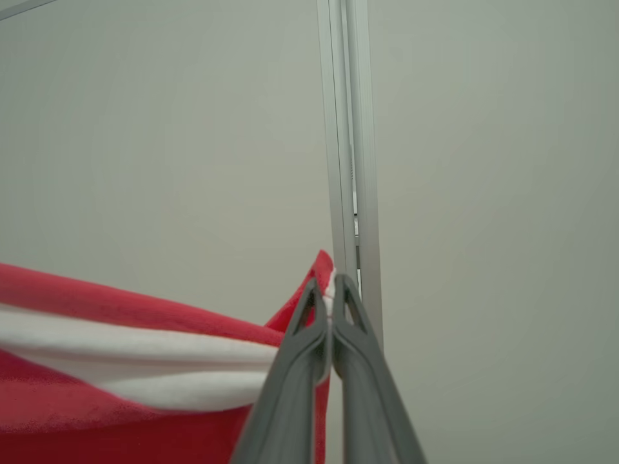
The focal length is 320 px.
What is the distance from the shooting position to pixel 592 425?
0.403 metres

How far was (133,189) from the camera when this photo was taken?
2.019 ft

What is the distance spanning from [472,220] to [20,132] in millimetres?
889

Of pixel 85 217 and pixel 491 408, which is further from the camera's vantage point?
pixel 85 217

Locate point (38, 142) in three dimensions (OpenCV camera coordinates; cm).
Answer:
(-55.1, -18.1, 67.5)

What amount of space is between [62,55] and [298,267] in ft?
2.018

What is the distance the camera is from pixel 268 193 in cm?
54.0

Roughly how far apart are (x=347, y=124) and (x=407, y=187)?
13.3 cm

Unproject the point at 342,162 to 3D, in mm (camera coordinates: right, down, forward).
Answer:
(50, -107, 505)

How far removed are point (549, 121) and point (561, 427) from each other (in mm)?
435

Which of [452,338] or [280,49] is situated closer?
[452,338]

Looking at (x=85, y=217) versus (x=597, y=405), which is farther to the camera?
(x=85, y=217)

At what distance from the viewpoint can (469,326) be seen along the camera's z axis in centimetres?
45.6

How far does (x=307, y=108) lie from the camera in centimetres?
51.5

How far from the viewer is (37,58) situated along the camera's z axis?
0.662 metres

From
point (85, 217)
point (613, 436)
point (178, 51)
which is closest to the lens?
point (613, 436)

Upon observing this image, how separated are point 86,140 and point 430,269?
0.674 m

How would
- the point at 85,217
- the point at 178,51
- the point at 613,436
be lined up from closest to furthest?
the point at 613,436 → the point at 178,51 → the point at 85,217

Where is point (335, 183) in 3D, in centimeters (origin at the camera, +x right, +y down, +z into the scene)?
(4.0, -7.6, 51.0)

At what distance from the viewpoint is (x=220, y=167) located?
22.14 inches

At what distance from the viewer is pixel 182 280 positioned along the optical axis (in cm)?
59.3

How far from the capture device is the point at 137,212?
0.616 metres

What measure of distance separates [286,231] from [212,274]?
16.2 centimetres
